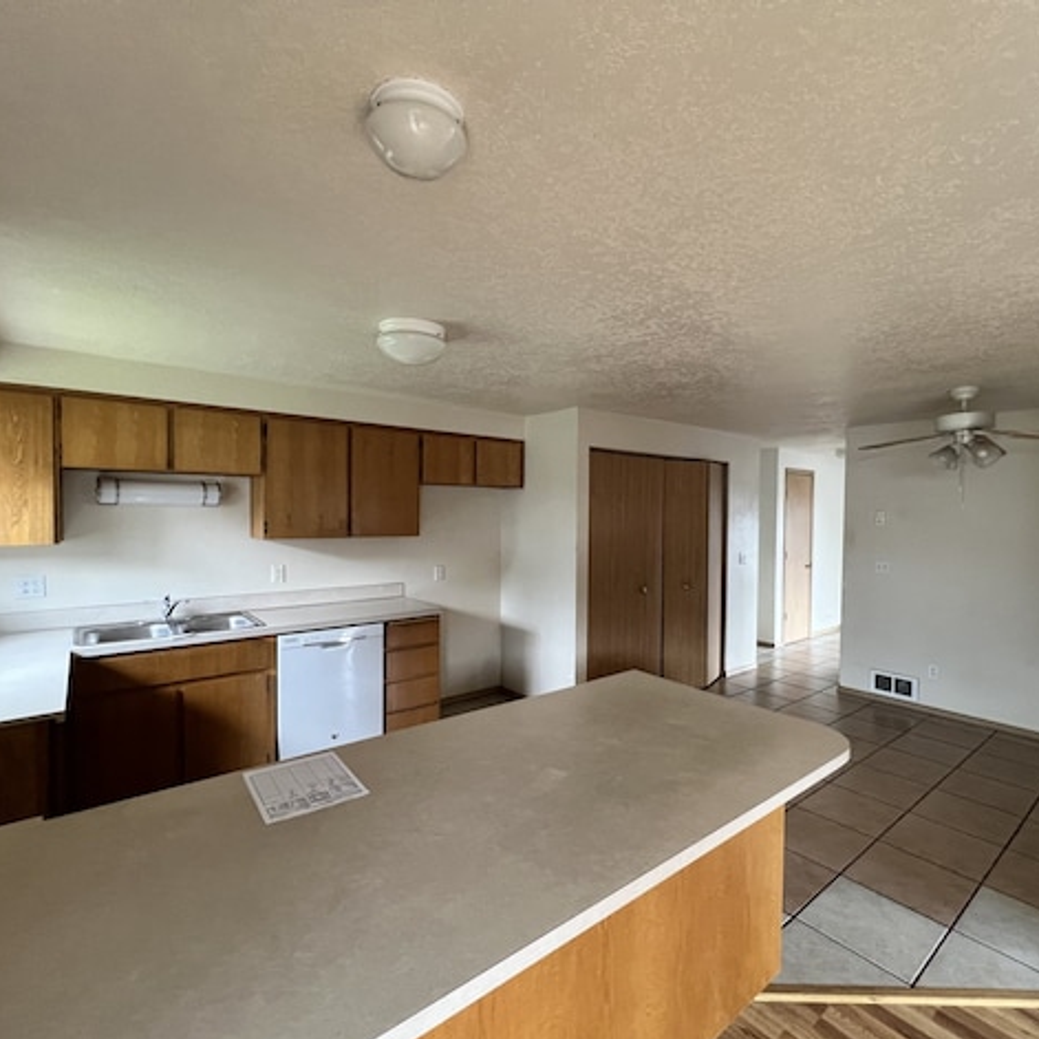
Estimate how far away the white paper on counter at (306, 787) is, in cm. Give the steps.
Edges: (251, 800), (352, 771)
Real size ≈ 22.3 cm
Size in the image = sqrt((352 - 251)^2 + (800 - 771)^2) = 105 px
Focal length ≈ 550 px
Depth = focal length * real size / size in the image = 550 * 22.3 / 105 = 116.8 cm
